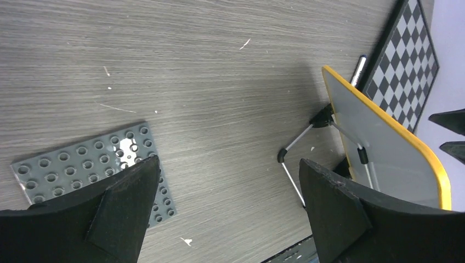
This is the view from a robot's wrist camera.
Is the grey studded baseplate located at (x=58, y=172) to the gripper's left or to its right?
The grey studded baseplate located at (x=58, y=172)? left.
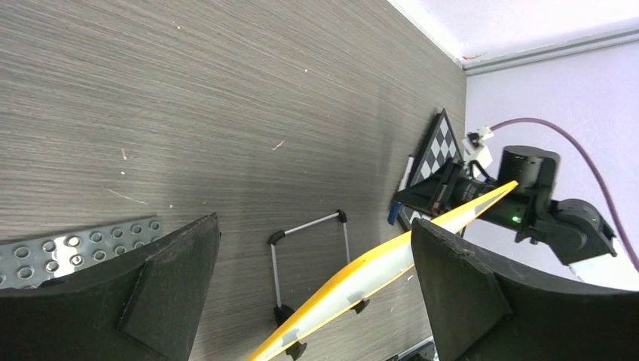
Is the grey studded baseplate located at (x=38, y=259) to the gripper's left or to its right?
The grey studded baseplate located at (x=38, y=259)? left.
